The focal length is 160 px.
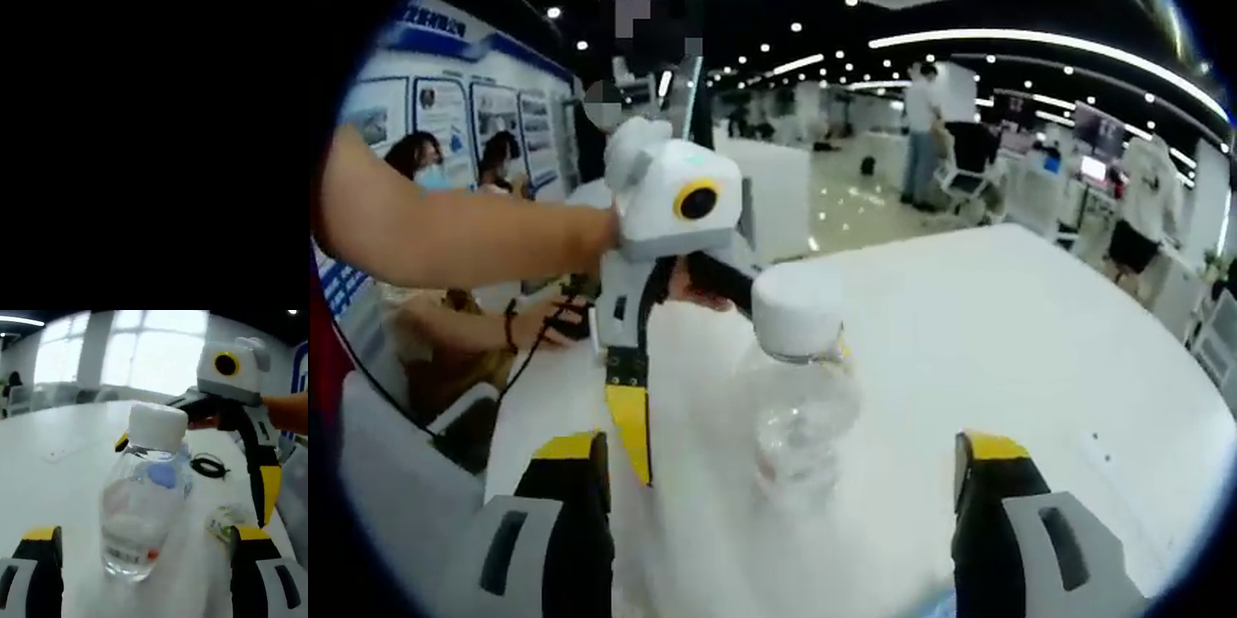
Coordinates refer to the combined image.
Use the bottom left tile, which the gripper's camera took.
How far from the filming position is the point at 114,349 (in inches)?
90.90

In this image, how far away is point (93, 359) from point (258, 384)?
3.326 m

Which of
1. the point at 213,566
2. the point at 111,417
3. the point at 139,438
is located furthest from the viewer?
the point at 111,417

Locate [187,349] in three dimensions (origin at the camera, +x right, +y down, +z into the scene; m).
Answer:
(0.579, -1.870, 2.054)

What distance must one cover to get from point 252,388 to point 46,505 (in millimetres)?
319

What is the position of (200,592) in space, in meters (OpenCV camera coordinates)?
(0.058, 0.154, 0.138)

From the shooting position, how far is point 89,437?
1.623 ft

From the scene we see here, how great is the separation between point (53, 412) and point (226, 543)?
0.999 m

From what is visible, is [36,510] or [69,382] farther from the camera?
[69,382]

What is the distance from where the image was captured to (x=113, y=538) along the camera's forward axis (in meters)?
0.090

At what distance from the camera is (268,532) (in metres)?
0.245

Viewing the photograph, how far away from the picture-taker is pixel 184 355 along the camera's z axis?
6.935 feet

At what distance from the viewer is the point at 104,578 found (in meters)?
0.136

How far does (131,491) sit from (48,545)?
0.059m

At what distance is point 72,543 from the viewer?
0.165m

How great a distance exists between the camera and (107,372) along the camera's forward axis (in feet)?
8.276

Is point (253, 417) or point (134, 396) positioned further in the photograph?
point (134, 396)
